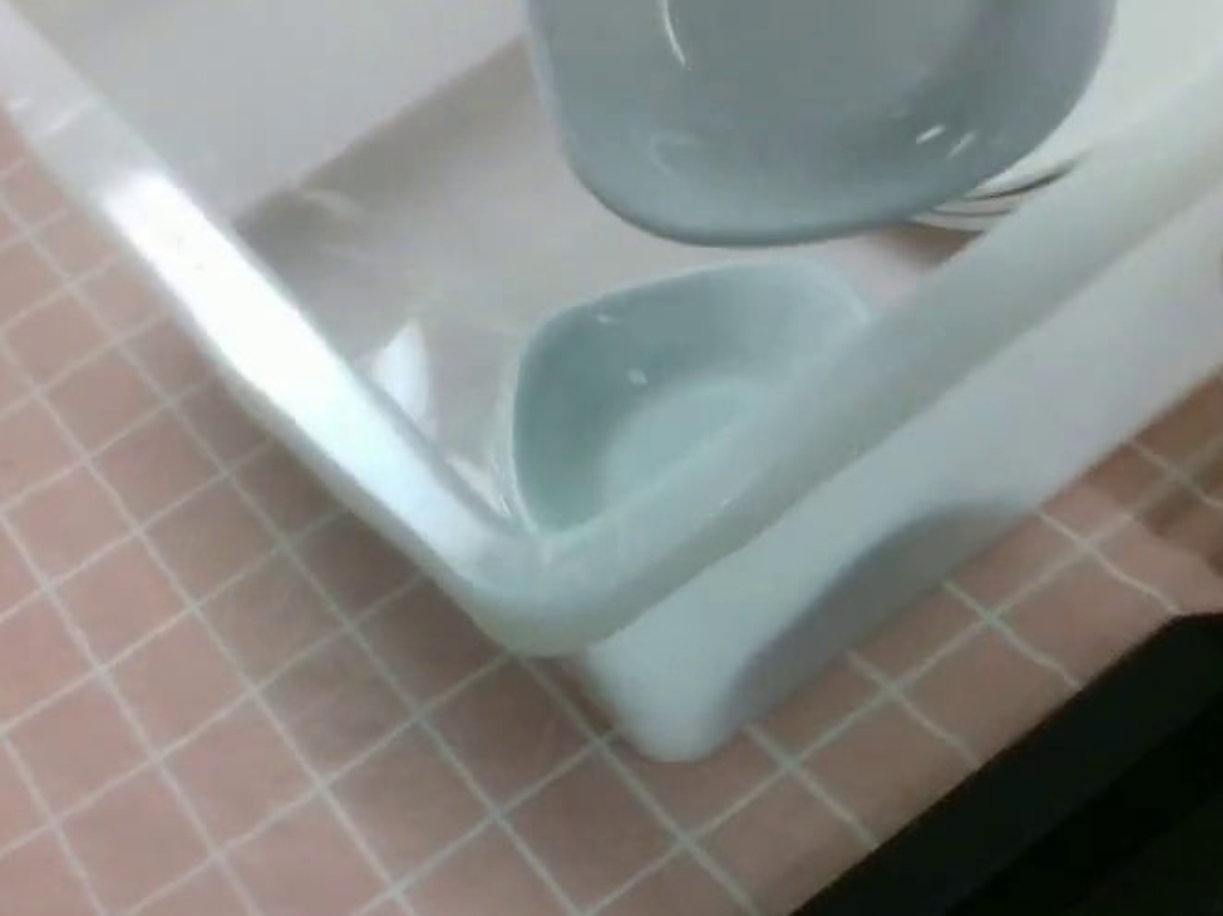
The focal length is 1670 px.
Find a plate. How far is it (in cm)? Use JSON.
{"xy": [804, 72], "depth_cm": 41.6}
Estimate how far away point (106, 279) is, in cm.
69.5
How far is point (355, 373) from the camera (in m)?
0.43
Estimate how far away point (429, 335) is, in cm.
63.5
